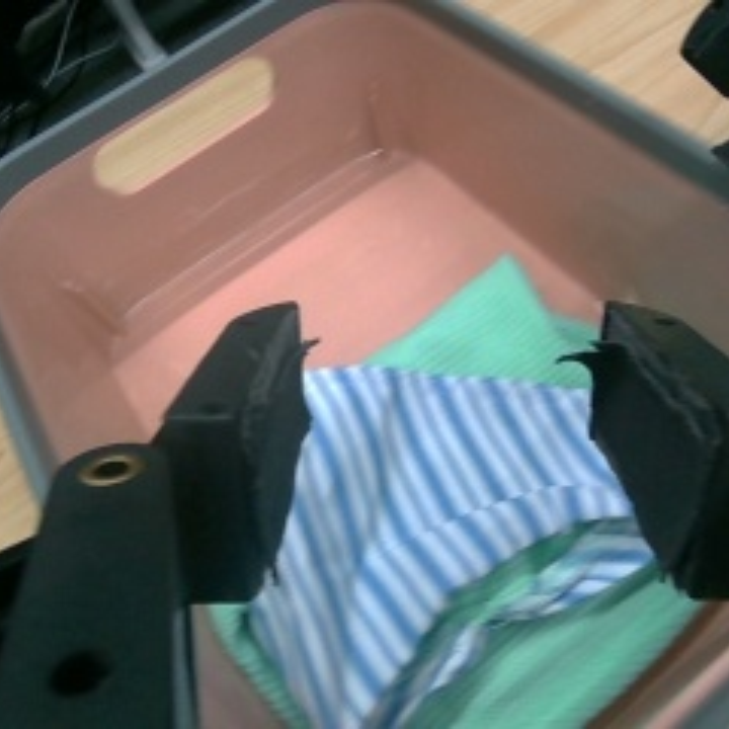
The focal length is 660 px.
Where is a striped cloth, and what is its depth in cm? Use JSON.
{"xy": [451, 472], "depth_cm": 21.1}
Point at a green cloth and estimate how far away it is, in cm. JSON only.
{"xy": [545, 681], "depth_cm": 19.2}
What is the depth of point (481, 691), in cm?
19.4
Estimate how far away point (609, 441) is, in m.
0.103
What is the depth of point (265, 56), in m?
0.267
